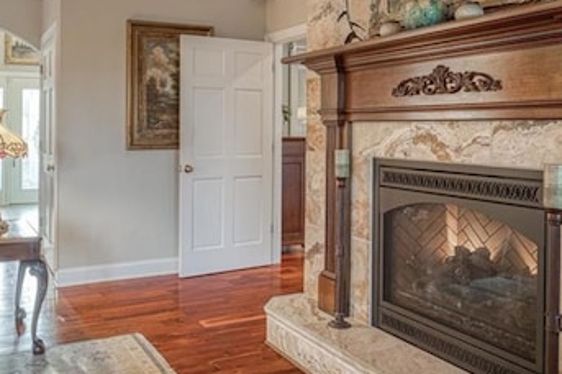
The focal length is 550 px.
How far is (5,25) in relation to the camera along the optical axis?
4.93 m

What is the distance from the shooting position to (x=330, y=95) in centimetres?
311

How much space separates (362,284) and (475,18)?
5.01ft

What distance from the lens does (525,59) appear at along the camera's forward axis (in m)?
2.16

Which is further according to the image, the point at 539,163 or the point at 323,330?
the point at 323,330

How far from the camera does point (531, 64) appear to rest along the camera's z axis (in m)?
2.14

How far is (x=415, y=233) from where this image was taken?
2.91 meters

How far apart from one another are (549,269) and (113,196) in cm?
334

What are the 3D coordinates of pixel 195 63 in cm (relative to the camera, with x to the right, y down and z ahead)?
(-72, -103, 445)

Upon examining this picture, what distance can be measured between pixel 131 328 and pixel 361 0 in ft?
7.83

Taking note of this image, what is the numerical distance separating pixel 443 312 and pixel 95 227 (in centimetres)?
279

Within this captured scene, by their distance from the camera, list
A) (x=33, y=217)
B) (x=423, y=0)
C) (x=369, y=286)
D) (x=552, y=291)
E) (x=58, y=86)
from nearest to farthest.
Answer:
(x=552, y=291)
(x=423, y=0)
(x=369, y=286)
(x=58, y=86)
(x=33, y=217)

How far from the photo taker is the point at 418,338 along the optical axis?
9.13 feet

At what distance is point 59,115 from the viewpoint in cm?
414

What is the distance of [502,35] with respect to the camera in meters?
2.18

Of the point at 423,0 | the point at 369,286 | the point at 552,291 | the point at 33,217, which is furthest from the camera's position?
the point at 33,217

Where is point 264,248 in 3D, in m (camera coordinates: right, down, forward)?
(-0.16, 0.54, 5.02)

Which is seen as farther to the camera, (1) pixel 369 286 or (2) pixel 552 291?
(1) pixel 369 286

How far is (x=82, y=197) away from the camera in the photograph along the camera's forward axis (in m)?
4.28

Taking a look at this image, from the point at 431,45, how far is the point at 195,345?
2.08 meters

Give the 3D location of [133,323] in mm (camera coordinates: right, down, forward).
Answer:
(-947, 864, 3521)

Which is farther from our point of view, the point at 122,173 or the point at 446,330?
the point at 122,173

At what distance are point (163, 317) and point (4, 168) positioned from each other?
233 inches
